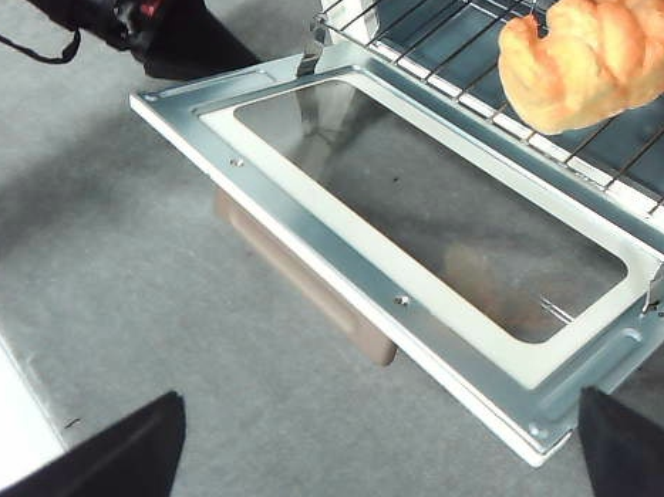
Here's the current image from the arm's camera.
gripper advance to level with the bread @ (619, 47) (metres):
0.201
fingertip-to-bread @ (619, 47) lateral offset (metres; use signs: + is left):
-0.107
